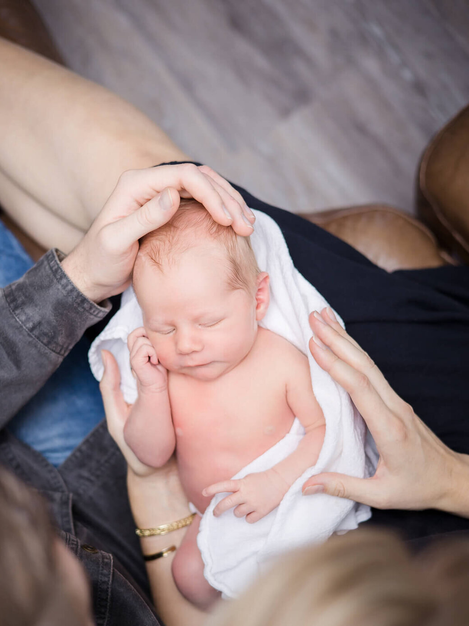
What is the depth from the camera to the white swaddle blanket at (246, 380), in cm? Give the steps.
Edges: (181, 203), (314, 543)
Physical size parallel to the image plane ~ 28.0 cm
Size in the image = sqrt((314 - 181)**2 + (543 - 203)**2) = 365 px
Focal length ~ 1430 px
Distance = focal length * physical size / size in the image = 1430 * 28.0 / 365 = 109.7 cm
